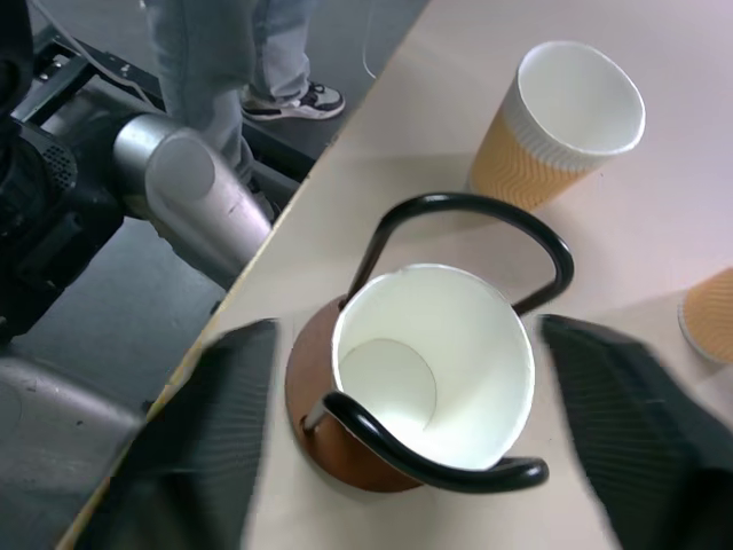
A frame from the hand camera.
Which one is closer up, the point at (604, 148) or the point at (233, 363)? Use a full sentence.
Of the two, the point at (604, 148) and the point at (233, 363), the one nearest the camera is the point at (233, 363).
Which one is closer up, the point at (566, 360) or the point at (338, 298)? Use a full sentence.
Of the two, the point at (566, 360) and the point at (338, 298), the one nearest the camera is the point at (566, 360).
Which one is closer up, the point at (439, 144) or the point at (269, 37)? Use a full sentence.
Of the two, the point at (439, 144) and the point at (269, 37), the one nearest the camera is the point at (439, 144).
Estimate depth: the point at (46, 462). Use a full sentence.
The range from the camera to the point at (46, 462) is 34 cm.
